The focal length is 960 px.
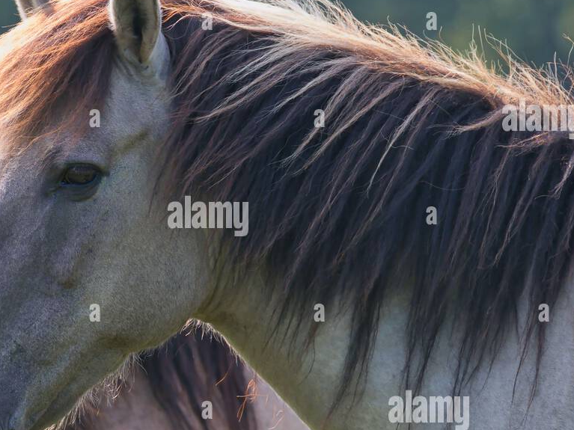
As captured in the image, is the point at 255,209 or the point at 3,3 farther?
the point at 3,3

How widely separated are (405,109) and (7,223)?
116 centimetres

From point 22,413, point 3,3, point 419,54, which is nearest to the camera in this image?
point 22,413

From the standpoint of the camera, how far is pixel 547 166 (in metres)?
2.74

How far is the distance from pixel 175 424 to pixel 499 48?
2.02 m

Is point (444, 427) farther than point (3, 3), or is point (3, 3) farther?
point (3, 3)

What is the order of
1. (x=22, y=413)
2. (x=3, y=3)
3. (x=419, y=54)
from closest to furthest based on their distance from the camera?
(x=22, y=413) < (x=419, y=54) < (x=3, y=3)

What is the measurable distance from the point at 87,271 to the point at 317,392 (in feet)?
2.46

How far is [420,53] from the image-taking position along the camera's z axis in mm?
3014

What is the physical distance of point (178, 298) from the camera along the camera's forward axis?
2647mm

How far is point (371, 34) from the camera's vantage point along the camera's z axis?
3.18m

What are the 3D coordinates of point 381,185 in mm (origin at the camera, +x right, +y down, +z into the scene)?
(258, -80, 2689)

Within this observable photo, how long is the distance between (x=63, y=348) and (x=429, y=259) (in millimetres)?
1022

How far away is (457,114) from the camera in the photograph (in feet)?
9.25

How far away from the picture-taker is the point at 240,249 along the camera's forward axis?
2700 mm

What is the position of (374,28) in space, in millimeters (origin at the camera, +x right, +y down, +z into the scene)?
(285, -611, 3222)

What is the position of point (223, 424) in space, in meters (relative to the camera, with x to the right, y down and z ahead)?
(-0.26, 0.85, 3.85)

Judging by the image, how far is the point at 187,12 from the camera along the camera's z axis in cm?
285

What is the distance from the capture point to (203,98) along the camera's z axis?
269 cm

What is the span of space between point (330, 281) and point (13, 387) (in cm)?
91

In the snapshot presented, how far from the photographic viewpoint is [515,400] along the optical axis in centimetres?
253

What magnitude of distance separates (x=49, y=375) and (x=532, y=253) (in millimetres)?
1342

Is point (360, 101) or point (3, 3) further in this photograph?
point (3, 3)
